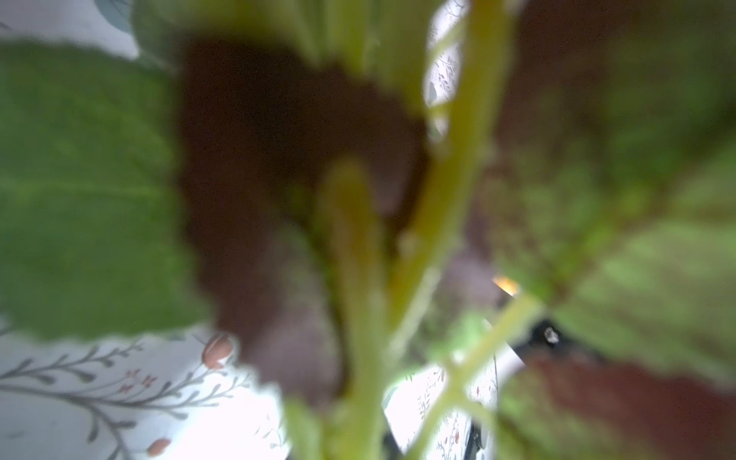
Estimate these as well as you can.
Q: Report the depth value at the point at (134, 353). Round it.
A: 3 inches.
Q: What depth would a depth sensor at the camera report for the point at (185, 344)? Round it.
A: 3 inches.
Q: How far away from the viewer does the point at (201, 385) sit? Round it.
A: 3 inches.
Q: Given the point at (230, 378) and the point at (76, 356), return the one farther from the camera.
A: The point at (230, 378).
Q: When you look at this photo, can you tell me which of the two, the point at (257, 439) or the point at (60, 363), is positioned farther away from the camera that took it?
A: The point at (257, 439).
